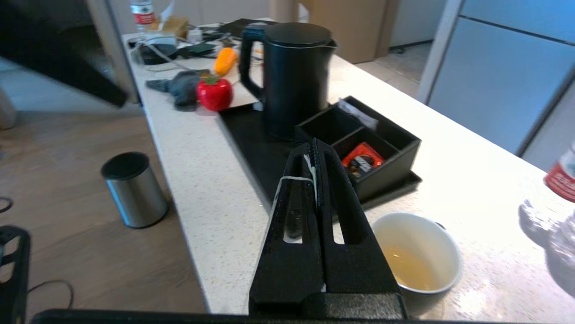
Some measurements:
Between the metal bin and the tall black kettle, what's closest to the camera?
The tall black kettle sits closer.

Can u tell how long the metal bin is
About 0.39 metres, I think.

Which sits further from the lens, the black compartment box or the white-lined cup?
Probably the black compartment box.

